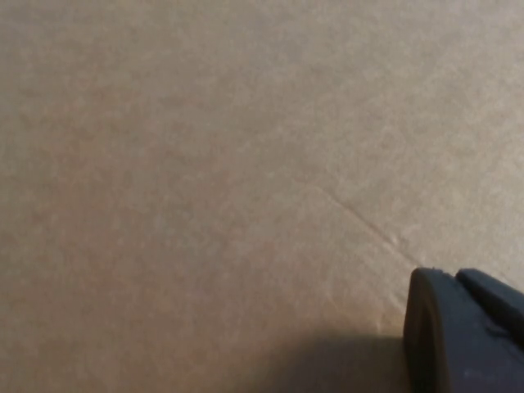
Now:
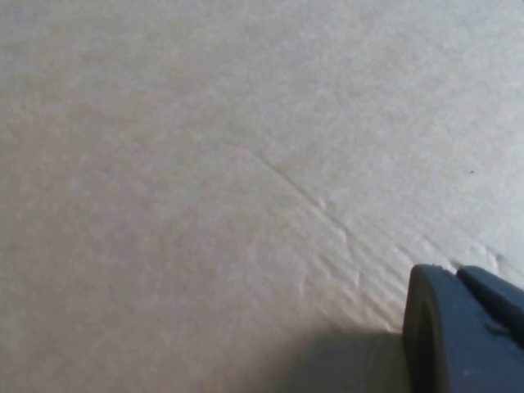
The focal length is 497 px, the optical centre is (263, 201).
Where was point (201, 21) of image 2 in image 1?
[268, 64]
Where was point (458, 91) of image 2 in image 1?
out of view
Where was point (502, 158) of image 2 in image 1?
out of view
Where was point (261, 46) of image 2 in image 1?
[326, 86]
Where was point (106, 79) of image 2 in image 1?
[183, 122]
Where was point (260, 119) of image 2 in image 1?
[329, 157]
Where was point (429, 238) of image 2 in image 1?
[505, 275]
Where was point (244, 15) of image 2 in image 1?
[309, 56]
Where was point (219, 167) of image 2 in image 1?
[292, 204]
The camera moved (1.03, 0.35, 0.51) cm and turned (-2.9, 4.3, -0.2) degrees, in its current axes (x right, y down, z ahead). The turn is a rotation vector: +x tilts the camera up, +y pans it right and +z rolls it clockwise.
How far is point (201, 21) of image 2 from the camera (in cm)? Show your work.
Match in image 1: (268, 64)
Lens distortion: small
Without the rotation = (268, 64) rotated by (2.9, -4.3, 0.2) degrees = (231, 36)
Shift in x = 231 - 201 = 30 px
Pixels from centre = 231 - 263 = -32 px
Depth = (focal length × move right - pixels from centre × move ahead) / shift = (497 × 1.03 - (-32) × 0.51) / 30 = (511.91 - (-16.32)) / 30 = 528.23 / 30 = 17.6 cm
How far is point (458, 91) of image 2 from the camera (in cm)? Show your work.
Match in image 1: out of view, so can't triangulate
Depth ≈ 18.1 cm
